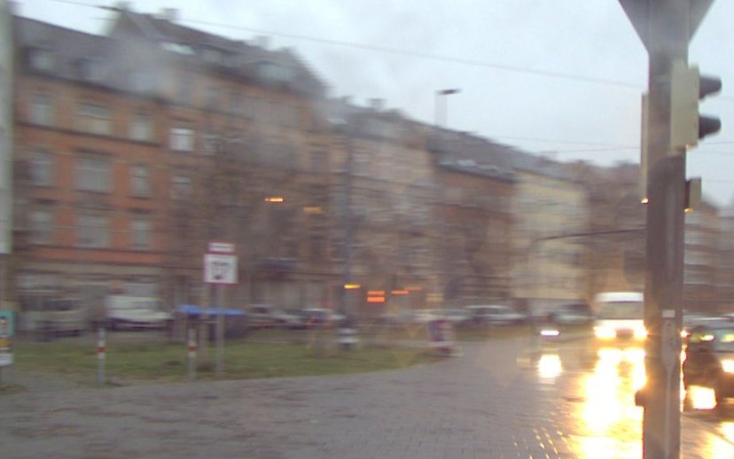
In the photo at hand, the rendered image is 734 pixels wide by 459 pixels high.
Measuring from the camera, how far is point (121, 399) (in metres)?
12.9

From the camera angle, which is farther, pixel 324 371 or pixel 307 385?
pixel 324 371

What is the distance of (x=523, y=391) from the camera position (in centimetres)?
1582

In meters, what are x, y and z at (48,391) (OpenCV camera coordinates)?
(-5.07, 2.49, 13.99)

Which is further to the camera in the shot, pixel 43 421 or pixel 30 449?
pixel 43 421

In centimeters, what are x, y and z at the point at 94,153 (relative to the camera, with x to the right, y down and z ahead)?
(-1808, -472, 5974)

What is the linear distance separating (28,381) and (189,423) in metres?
6.49

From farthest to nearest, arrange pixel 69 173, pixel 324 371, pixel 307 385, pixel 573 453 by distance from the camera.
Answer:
pixel 69 173
pixel 324 371
pixel 307 385
pixel 573 453

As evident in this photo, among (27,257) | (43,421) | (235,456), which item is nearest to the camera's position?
(235,456)

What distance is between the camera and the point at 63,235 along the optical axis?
57.8 m

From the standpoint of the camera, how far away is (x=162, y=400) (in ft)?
42.3

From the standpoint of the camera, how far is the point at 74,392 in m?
13.8

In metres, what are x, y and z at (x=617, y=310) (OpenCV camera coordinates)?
(10.06, 3.15, 34.99)

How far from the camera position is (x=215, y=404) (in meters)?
12.6

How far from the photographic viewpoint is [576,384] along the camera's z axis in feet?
59.9

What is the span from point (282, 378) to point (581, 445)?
8.26 m

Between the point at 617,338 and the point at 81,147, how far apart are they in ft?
129

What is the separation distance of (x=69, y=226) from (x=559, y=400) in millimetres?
49369

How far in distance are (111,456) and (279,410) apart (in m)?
3.81

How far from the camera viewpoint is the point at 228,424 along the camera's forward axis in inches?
415

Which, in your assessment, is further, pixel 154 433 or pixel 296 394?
pixel 296 394

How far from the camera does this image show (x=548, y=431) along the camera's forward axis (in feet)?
34.4

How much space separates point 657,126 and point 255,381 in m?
11.2
